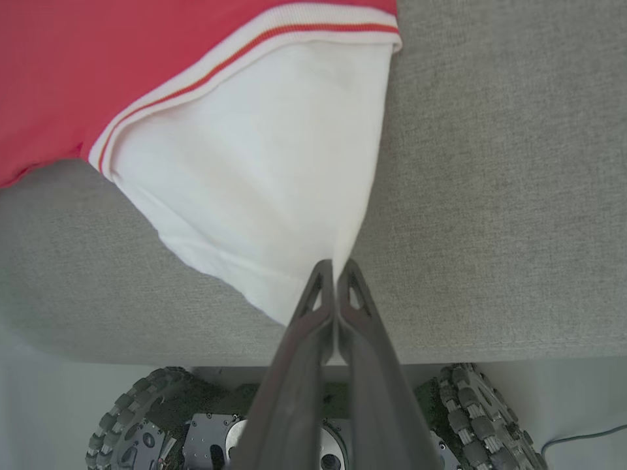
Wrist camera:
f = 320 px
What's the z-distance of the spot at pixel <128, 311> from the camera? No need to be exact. approximately 220mm
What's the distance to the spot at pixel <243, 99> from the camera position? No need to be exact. approximately 149mm
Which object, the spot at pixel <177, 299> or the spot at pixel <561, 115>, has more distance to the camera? the spot at pixel <177, 299>
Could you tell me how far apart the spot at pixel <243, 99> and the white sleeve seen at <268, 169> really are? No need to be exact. approximately 32mm
